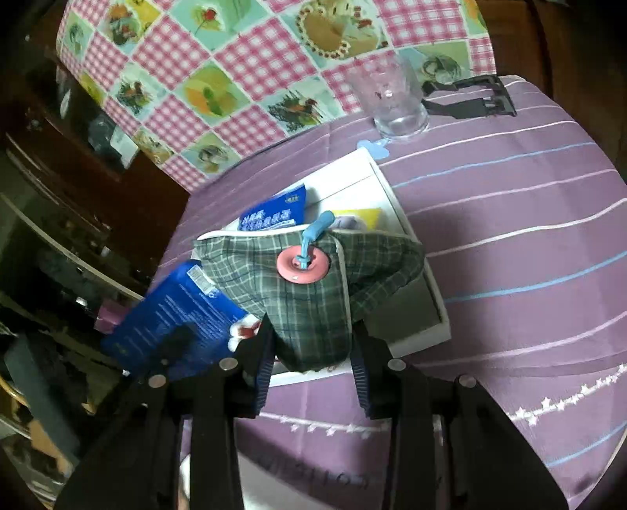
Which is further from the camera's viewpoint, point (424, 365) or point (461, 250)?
point (461, 250)

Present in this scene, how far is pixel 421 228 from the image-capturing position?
18.7 centimetres

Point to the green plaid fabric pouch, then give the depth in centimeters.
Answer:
[314,298], 11.0 centimeters

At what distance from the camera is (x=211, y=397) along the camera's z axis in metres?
0.062

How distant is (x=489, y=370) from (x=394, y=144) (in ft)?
0.853

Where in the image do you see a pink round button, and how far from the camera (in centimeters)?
(303,265), 11.2 centimeters

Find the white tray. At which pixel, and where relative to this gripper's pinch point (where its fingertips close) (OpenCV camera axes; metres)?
(403, 222), offset (0.064, -0.062, 0.029)

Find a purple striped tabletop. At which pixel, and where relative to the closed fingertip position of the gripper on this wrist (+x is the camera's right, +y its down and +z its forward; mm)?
[510,243], offset (148, -48, 5)

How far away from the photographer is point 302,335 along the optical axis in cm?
10.7

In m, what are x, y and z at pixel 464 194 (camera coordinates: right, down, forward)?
(0.136, -0.057, 0.176)

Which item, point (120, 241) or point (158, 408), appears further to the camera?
point (120, 241)

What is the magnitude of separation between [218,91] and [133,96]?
0.201 meters

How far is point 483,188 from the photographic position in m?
0.167

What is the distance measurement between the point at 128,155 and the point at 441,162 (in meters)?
0.801

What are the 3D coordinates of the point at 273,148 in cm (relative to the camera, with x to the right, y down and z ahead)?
(-7.6, -22.5, 45.0)

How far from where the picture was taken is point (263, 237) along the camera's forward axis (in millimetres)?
126

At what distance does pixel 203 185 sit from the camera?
1.835ft

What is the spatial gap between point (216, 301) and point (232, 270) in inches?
3.26

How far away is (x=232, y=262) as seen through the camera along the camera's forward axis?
130mm

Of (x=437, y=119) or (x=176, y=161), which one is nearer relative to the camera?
(x=437, y=119)

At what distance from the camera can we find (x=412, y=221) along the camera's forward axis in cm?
19.5

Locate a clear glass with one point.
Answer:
[396, 102]
